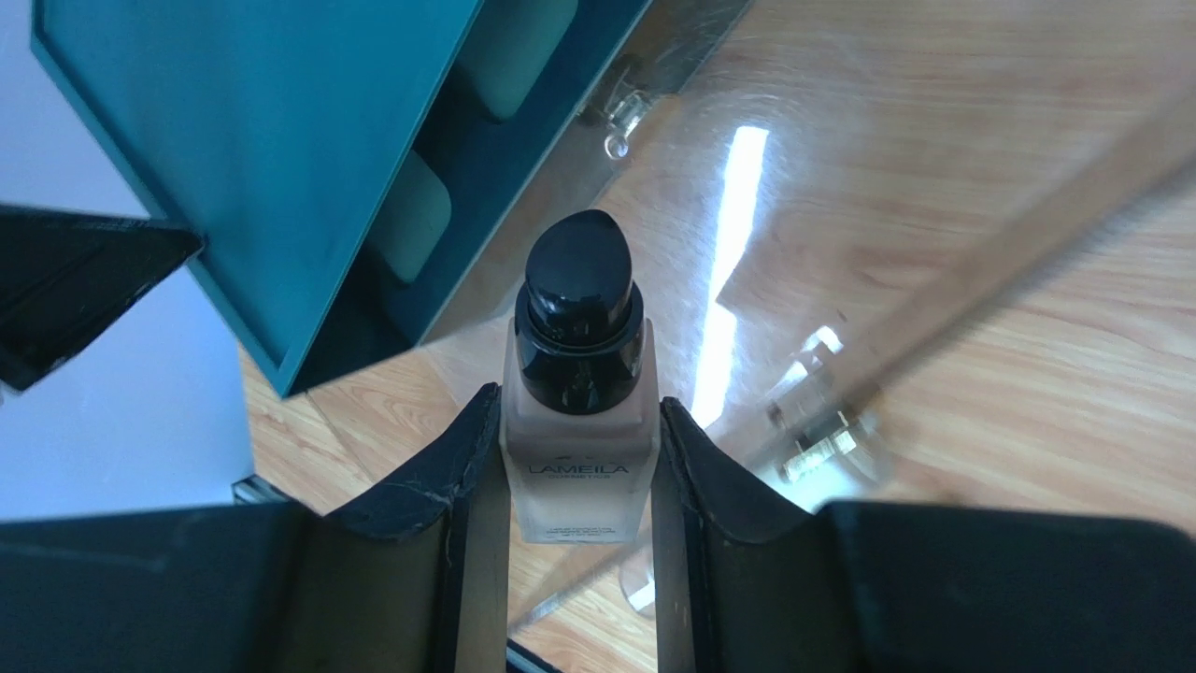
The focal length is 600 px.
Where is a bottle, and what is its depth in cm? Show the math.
Pixel: (579, 433)
Edges: (504, 377), (656, 377)
Size in pixels = 656 − 504 = 152 px
Real size ≈ 2.8 cm
Depth = focal length × real size ÷ size in pixels = 600 × 2.8 ÷ 152 = 11.1 cm
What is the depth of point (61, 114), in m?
0.462
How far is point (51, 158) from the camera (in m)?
0.464
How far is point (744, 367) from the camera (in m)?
0.317
